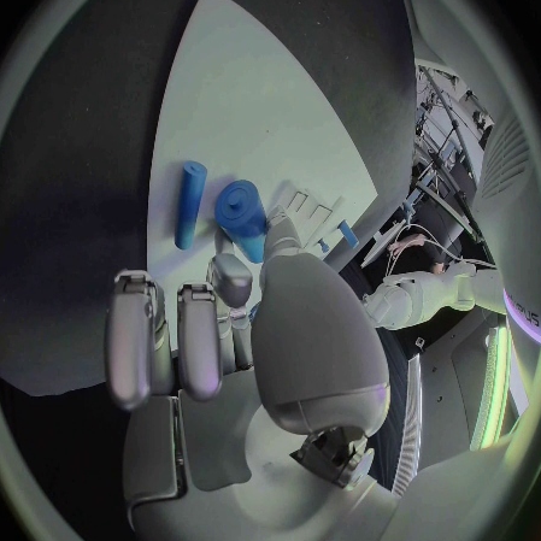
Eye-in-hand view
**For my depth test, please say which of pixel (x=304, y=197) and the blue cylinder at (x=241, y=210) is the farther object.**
pixel (x=304, y=197)

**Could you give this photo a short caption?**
Robot hand above a workspace

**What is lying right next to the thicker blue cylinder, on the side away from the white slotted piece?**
A thinner blue rod lies beside it.

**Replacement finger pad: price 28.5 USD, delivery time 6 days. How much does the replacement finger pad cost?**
28.5 USD

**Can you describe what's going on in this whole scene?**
A grey robotic hand reaches over a pale, pointed surface where blue cylindrical parts and a white piece are lying. The view is through a round, fisheye-like lens, with a cluttered room, cables and a glowing greenish light strip off to the right.

